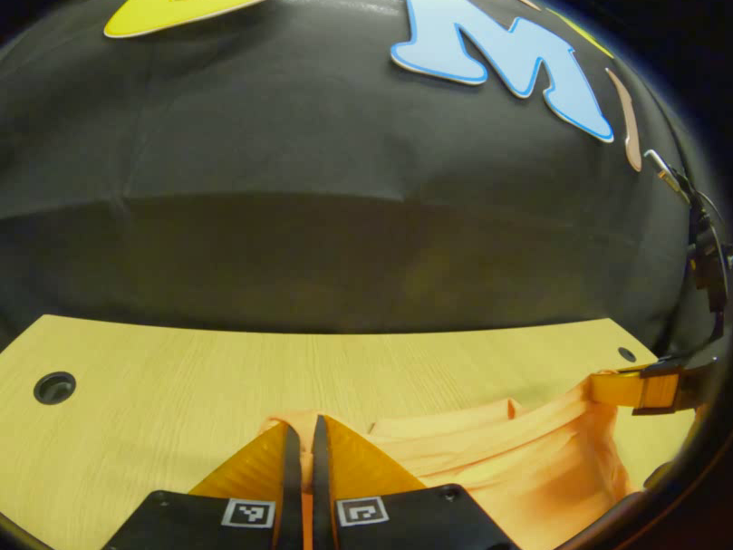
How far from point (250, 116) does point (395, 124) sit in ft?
0.496

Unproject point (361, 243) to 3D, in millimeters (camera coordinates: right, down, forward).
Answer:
(-4, -39, 315)

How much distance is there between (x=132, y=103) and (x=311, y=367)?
411mm

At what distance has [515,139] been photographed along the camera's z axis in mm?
300

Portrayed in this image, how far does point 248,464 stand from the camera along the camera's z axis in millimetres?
81

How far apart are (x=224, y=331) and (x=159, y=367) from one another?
0.317ft

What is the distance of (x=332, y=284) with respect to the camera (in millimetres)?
328

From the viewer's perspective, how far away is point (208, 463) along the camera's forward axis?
145mm

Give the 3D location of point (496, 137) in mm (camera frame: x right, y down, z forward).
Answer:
(170, -190, 295)

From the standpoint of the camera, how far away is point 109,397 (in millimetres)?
162

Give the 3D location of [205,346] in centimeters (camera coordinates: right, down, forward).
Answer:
(-17.5, 9.0, 27.3)

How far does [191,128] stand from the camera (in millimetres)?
230

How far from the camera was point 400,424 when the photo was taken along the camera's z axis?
223mm

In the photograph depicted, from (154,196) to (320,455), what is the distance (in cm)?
31.7

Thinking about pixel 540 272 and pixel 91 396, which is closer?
pixel 91 396

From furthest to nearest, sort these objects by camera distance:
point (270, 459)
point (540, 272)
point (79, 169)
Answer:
point (540, 272) → point (79, 169) → point (270, 459)

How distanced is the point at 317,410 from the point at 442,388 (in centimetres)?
13.5

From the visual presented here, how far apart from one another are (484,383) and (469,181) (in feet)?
0.849

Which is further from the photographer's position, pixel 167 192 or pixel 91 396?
pixel 167 192

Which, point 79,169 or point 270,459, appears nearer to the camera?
point 270,459

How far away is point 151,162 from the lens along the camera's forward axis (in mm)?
229

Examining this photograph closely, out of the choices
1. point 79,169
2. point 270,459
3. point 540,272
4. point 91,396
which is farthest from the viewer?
point 540,272

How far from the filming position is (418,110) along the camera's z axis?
0.882ft
